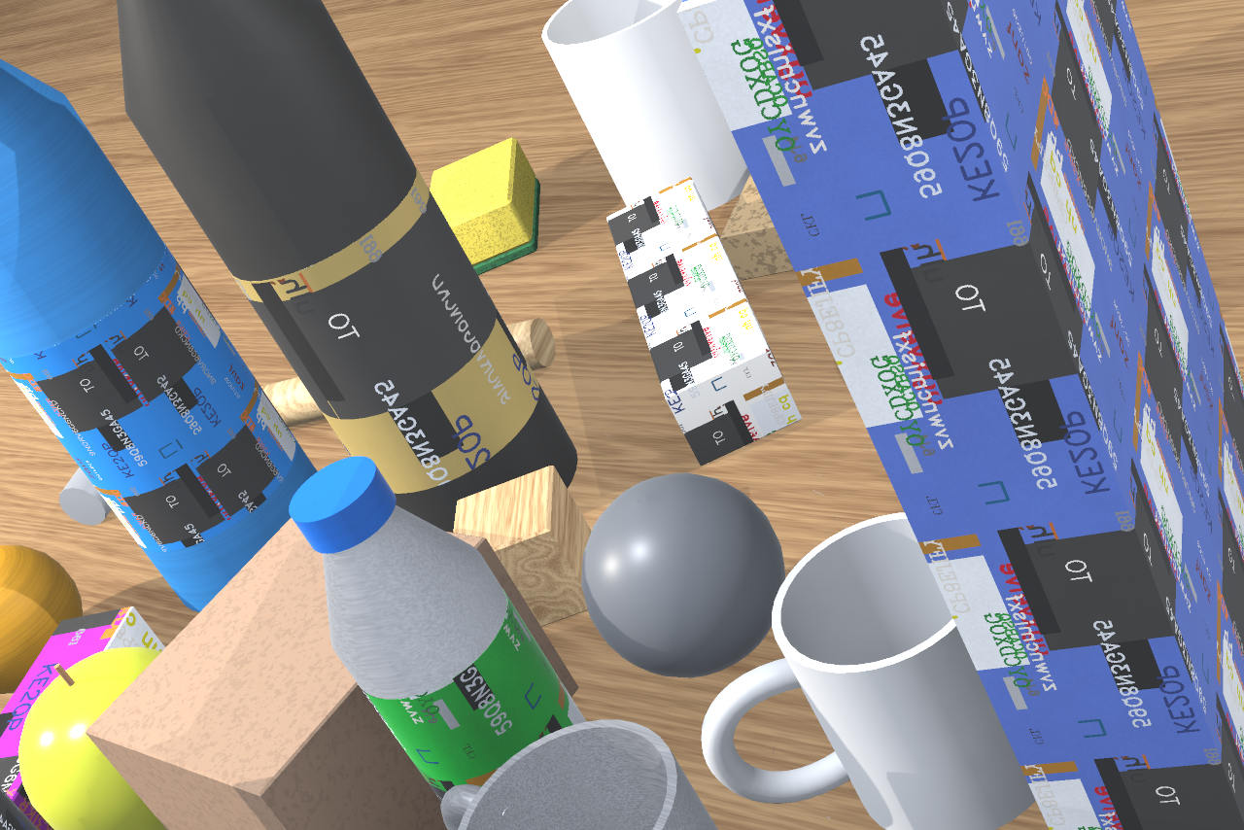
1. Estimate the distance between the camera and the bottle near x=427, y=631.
21.4 in
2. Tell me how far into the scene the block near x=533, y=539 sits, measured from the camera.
27.3 in
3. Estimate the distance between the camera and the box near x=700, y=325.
30.5 in
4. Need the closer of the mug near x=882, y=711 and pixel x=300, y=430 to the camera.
the mug near x=882, y=711
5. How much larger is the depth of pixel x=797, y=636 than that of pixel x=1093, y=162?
3.8 in
